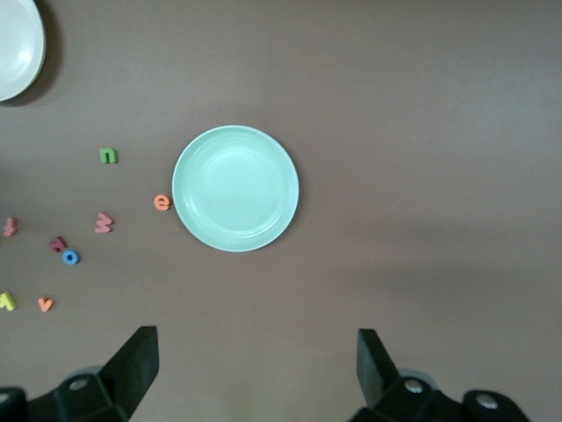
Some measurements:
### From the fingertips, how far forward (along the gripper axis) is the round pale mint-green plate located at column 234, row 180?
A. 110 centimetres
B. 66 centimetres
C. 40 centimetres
C

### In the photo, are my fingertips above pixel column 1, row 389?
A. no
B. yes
B

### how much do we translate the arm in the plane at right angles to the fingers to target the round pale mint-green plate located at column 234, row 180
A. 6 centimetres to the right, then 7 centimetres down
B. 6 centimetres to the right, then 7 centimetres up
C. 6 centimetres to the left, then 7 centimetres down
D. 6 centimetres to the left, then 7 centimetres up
D

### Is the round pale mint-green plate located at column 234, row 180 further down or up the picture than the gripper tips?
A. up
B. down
A

